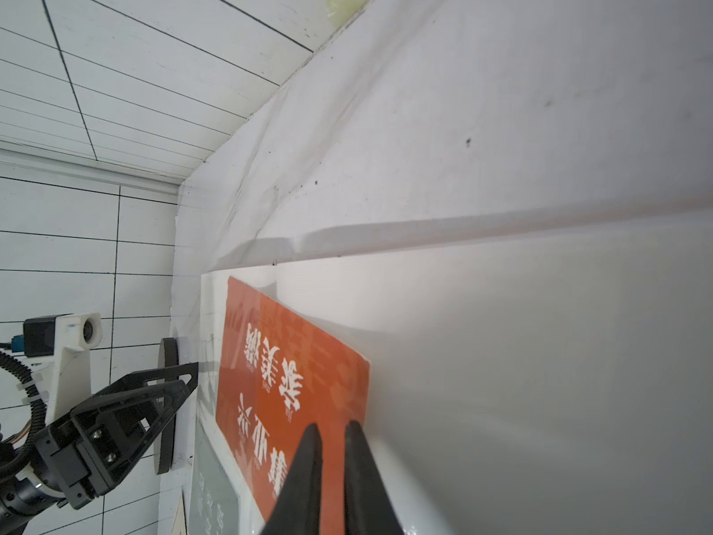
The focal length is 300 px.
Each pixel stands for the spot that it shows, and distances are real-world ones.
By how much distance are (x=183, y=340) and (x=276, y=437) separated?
1.270ft

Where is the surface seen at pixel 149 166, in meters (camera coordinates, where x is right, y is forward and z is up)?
(-0.361, 0.491, 0.163)

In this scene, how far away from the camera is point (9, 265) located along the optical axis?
45.6cm

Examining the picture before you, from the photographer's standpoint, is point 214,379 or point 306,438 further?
point 214,379

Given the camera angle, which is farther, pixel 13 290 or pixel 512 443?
pixel 13 290

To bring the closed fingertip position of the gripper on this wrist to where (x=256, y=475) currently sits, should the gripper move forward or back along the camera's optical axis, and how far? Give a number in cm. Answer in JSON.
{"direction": "forward", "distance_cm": 6.8}

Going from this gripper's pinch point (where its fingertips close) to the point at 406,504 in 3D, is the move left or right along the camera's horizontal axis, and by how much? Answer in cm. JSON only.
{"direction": "right", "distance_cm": 2.4}

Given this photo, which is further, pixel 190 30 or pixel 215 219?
pixel 215 219

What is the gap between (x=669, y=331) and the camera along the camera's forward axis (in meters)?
0.059

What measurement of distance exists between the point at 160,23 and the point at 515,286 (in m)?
0.245

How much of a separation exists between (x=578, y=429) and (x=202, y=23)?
0.827ft

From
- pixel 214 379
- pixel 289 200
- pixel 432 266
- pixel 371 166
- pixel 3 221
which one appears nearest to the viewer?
pixel 432 266

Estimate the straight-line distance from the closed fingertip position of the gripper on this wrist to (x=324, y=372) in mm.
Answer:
29

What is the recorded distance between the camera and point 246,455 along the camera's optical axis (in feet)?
0.568

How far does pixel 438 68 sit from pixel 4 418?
0.778 metres

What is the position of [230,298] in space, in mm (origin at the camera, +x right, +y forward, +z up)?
(-98, 223, -22)

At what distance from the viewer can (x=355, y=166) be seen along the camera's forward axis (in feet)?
0.432

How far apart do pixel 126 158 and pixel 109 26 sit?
0.336m

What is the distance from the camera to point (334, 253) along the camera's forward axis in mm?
141

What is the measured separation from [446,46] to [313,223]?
0.091 meters

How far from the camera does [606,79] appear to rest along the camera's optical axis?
68 millimetres

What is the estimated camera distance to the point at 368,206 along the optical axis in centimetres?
12.4

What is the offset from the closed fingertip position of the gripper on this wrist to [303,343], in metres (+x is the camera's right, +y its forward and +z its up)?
(-0.017, 0.040, 0.018)

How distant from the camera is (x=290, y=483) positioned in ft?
0.223

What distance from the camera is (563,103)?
0.242ft

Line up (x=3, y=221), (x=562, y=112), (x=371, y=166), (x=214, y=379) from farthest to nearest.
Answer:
(x=3, y=221)
(x=214, y=379)
(x=371, y=166)
(x=562, y=112)

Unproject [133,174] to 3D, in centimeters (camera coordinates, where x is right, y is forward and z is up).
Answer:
(-43.0, 54.0, 16.7)
